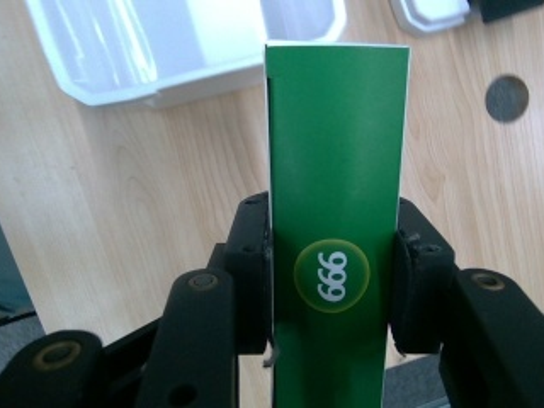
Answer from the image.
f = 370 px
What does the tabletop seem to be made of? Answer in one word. Wood
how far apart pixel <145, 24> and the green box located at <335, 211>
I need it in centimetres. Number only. 32.7
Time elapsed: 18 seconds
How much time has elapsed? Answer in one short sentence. 18 seconds have elapsed.
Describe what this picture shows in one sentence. A black gripper holds a green box with 999 printed on it above a light wooden table, with a white plastic container nearby.
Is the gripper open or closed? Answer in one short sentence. The gripper is closed around an object.
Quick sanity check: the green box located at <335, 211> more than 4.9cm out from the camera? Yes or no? yes
